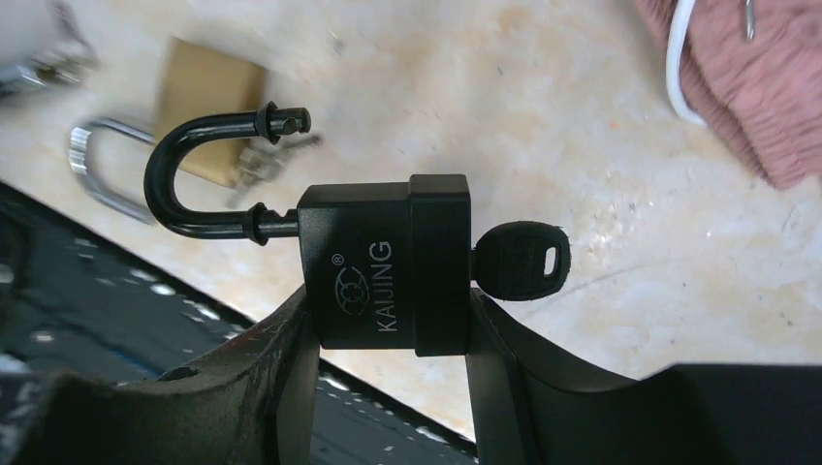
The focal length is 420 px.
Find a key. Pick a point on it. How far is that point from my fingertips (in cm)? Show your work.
Where the fingertips would meet: at (400, 293), depth: about 14.9 cm
Key: at (509, 275), depth: about 13.0 cm
Ahead = object depth - fingertip depth = 13.0 - 14.9 = -1.9 cm
Right of the fingertips: about 3.4 cm
Down from the fingertips: about -0.8 cm
Straight-line distance = sqrt(ahead^2 + right^2 + down^2) = sqrt((-1.9)^2 + 3.4^2 + (-0.8)^2) = 4.0 cm
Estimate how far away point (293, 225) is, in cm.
12.4
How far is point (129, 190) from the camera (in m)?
0.254
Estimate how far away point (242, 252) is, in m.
0.247
